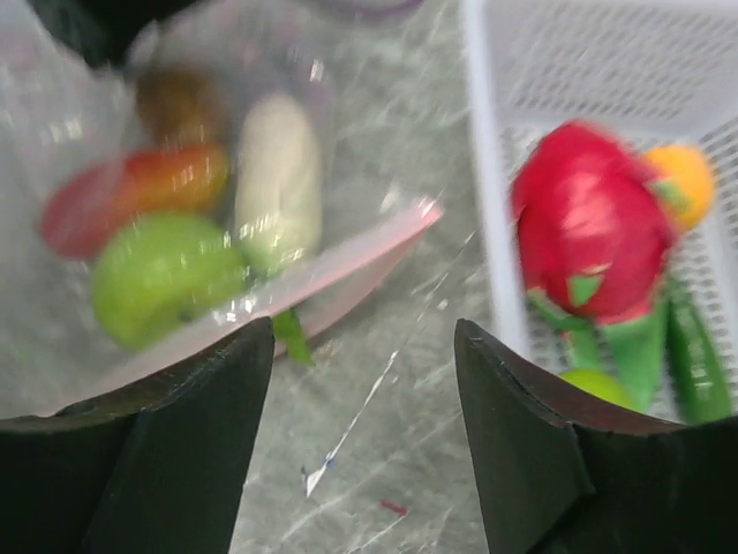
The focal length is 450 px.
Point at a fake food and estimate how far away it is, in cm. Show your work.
Pixel: (163, 272)
Endpoints: (94, 314), (226, 234)
Size in the image = √((226 − 94)² + (314 − 234)²) = 154 px
Actual size ≈ 7.7 cm
Distance from the camera = focal length × actual size ÷ size in the image = 450 × 7.7 ÷ 154 = 22.5 cm
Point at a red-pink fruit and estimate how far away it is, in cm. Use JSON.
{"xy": [588, 219], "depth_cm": 24.1}
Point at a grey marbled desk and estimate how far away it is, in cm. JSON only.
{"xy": [404, 404], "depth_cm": 28.7}
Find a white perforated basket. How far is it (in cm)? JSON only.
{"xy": [600, 69], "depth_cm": 33.1}
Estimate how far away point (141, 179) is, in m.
0.269
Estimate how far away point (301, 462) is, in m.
0.268
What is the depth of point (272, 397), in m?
0.278
